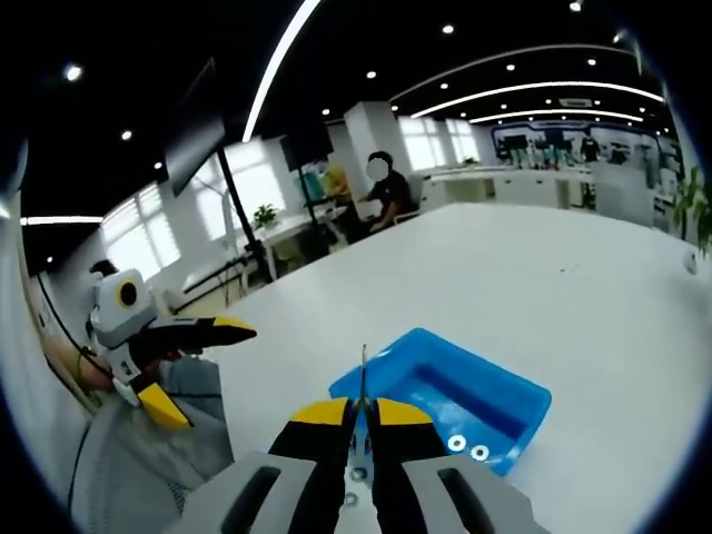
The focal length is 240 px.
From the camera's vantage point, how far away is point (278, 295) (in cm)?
61.0

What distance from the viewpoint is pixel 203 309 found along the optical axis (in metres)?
2.883

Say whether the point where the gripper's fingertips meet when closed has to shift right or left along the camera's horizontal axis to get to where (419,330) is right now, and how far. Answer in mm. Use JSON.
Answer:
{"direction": "right", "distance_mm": 62}

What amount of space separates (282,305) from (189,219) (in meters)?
3.807

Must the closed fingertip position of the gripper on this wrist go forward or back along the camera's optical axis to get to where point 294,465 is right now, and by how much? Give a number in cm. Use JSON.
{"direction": "back", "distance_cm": 7.7}

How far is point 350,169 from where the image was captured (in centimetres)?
420.2

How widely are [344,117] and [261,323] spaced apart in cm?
438.0

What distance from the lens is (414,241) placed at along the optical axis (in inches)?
27.60

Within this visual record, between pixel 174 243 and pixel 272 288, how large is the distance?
372.0cm

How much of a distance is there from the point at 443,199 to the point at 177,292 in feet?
14.670

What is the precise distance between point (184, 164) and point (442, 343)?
1.054m

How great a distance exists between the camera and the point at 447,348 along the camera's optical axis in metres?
0.214

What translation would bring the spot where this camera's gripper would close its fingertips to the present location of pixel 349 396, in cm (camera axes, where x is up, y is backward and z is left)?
(-4.9, -8.9, 1.4)

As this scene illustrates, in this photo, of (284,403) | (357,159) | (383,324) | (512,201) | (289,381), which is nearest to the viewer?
(284,403)

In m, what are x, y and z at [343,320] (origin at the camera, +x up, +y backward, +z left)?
(-0.065, -0.412, 0.029)

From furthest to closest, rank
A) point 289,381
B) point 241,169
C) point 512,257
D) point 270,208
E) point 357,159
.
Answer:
point 357,159, point 241,169, point 270,208, point 512,257, point 289,381

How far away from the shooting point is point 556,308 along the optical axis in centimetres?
26.1

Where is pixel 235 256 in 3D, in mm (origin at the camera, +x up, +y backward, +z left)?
(99, -735, 434)

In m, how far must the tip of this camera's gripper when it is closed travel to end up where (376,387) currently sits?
0.122

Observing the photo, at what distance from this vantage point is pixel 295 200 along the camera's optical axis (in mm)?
3942

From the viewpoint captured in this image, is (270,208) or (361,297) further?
(270,208)

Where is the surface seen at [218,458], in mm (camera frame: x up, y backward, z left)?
(-208, -183, 168)

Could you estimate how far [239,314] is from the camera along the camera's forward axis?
1.879 ft

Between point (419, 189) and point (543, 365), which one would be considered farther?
point (419, 189)

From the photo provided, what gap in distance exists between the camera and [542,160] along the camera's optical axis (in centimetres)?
335.2

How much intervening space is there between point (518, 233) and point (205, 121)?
105.6 cm

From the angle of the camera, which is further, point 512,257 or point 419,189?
point 419,189
